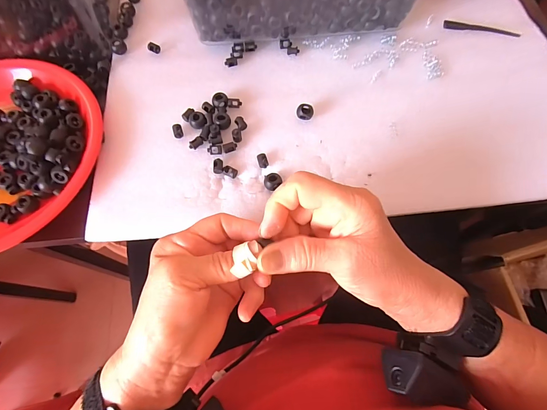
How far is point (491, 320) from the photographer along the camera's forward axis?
218 mm

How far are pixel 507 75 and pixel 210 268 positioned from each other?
1.284 ft

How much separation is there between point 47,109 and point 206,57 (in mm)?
182

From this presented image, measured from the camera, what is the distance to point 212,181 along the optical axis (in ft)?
1.009

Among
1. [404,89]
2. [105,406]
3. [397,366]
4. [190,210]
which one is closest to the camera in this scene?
[105,406]

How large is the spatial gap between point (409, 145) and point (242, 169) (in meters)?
0.177

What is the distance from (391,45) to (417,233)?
28.1cm

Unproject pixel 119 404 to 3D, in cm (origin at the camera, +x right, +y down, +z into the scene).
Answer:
(-10.3, 13.2, 19.8)

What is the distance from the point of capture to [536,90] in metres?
0.335

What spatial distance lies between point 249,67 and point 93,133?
0.186 metres

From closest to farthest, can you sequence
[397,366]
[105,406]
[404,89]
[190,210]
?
[105,406]
[397,366]
[190,210]
[404,89]

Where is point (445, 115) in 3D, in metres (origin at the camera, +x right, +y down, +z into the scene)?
(0.189, -0.099, 0.337)

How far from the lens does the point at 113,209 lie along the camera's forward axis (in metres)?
0.291

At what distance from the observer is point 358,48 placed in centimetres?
36.5

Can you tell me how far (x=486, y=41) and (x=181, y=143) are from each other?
0.381m

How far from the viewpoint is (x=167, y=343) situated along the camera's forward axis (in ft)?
0.642

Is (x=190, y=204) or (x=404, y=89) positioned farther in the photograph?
(x=404, y=89)

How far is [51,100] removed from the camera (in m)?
0.327

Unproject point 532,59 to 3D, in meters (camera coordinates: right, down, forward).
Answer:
(0.296, -0.166, 0.351)

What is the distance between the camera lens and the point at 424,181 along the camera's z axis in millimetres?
308

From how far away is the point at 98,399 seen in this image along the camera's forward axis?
0.201 meters

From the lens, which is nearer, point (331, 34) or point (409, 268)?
point (409, 268)

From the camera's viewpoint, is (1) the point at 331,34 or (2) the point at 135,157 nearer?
(2) the point at 135,157
